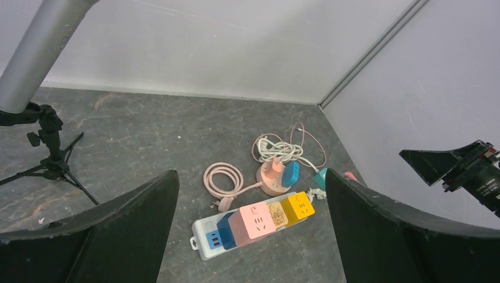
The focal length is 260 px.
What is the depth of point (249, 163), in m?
0.727
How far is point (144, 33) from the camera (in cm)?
59.4
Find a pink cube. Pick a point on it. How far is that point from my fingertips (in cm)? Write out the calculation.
Where the fingertips would meet: at (250, 174), depth ≈ 14.9 cm
Pink cube: at (252, 225), depth ≈ 45.2 cm
Forward = object depth - fingertip depth = 45.2 - 14.9 = 30.3 cm
Right of the fingertips ≈ -0.1 cm
Down from the fingertips ≈ 12.9 cm
Total distance = √(forward² + right² + down²) = √(30.3² + (-0.1)² + 12.9²) = 32.9 cm
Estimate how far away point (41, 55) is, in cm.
27.8
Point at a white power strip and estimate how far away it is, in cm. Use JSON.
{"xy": [203, 225], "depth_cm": 53.2}
